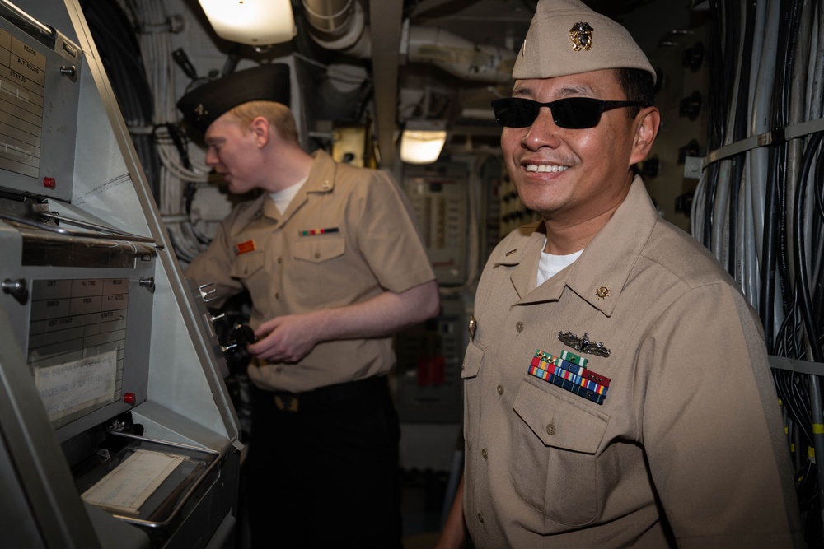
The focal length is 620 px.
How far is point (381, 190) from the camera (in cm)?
124.6
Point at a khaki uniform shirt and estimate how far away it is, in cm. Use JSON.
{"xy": [320, 264], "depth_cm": 120.9}
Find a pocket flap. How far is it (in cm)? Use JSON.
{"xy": [559, 419], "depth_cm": 71.1}
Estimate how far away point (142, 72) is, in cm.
146.1
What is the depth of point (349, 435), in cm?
116.2
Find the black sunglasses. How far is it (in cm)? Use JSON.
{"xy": [559, 110], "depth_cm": 74.5}
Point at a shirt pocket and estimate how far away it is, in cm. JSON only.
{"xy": [556, 454], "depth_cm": 71.0}
